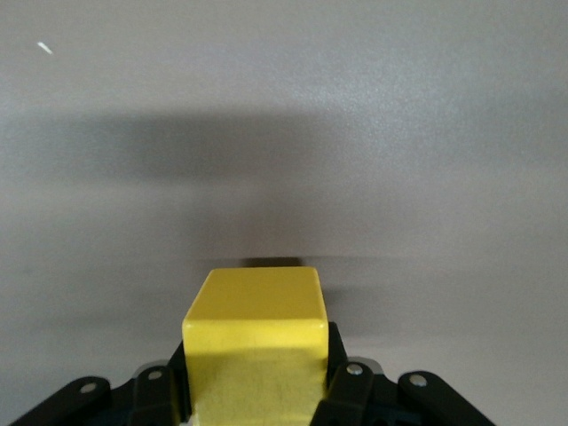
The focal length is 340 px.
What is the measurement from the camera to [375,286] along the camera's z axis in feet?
0.579

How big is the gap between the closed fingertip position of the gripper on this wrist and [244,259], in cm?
4.0

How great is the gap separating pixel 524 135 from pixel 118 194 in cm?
19.4

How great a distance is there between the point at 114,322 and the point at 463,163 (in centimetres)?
19.5

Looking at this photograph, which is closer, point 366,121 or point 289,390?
point 289,390

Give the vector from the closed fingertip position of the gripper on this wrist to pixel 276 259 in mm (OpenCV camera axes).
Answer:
(6, -37, 10)

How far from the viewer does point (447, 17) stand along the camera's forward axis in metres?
0.147

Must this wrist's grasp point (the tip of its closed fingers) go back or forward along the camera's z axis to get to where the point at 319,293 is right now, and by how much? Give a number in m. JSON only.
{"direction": "back", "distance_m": 0.024}

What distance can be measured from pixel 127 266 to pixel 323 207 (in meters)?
0.104

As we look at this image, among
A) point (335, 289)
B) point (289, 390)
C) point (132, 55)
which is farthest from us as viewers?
point (335, 289)

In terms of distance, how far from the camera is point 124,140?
0.160 meters

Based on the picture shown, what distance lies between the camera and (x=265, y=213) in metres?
0.168

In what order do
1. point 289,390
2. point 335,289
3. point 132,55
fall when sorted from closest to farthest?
point 289,390, point 132,55, point 335,289

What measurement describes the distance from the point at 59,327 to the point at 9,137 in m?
0.100

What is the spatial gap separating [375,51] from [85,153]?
0.142m

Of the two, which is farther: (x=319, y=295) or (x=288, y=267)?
(x=288, y=267)

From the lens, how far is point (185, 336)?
0.388ft

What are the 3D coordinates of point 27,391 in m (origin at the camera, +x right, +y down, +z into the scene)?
(-0.146, 0.100, 0.192)

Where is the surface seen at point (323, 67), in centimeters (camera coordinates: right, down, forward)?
(1.7, -6.5, 15.2)

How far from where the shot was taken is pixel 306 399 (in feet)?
0.398

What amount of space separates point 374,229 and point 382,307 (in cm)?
4.3

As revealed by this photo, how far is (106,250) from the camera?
17.2 cm

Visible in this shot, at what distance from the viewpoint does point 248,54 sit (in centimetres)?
15.1

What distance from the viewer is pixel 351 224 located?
0.554ft

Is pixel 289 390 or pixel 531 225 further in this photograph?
pixel 531 225

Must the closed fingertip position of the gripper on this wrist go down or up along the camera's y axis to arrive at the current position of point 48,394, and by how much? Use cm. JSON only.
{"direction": "down", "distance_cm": 4.2}

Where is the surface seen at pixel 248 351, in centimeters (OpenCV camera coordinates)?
(-1.3, 4.8, 11.8)
